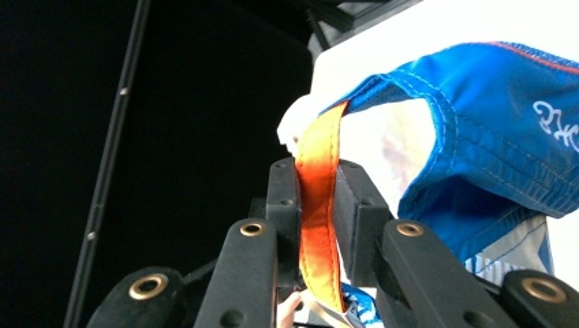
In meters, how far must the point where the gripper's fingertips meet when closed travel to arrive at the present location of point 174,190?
1.111

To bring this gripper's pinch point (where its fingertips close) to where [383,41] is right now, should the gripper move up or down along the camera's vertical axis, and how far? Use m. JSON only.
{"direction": "up", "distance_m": 0.243}

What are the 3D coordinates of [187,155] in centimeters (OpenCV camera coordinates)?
(-39.3, -3.3, 115.3)

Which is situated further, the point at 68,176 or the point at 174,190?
the point at 174,190

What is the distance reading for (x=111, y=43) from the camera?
1.025m

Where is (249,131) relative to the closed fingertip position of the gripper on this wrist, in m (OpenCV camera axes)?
(-0.181, -0.144, 1.175)

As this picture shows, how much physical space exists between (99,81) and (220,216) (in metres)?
0.654

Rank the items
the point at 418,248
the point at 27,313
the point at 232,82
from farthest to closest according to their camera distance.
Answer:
1. the point at 232,82
2. the point at 27,313
3. the point at 418,248

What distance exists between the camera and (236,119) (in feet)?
4.137

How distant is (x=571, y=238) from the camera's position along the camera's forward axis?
30.1cm

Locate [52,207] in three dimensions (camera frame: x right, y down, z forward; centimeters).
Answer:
(-76.3, 14.0, 95.0)

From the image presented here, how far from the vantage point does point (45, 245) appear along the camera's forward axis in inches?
37.05

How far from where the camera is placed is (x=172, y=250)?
3.666 ft

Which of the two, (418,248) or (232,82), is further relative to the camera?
(232,82)

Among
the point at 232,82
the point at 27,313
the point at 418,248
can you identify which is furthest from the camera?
the point at 232,82

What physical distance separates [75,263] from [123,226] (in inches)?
7.03

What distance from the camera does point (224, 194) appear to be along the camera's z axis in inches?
48.30

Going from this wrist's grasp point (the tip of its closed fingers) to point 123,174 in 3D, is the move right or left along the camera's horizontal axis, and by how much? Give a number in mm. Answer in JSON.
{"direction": "left", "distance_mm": 589}

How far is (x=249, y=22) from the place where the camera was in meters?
1.314

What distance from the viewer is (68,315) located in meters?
0.952

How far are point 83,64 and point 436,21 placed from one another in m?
1.064

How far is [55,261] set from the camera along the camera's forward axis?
0.952 m

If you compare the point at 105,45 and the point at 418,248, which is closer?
the point at 418,248

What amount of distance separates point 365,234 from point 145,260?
46.37 inches

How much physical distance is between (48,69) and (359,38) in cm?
97.5

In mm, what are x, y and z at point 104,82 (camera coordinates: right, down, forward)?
(-636, -279, 1016)

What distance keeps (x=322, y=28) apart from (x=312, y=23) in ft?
0.629
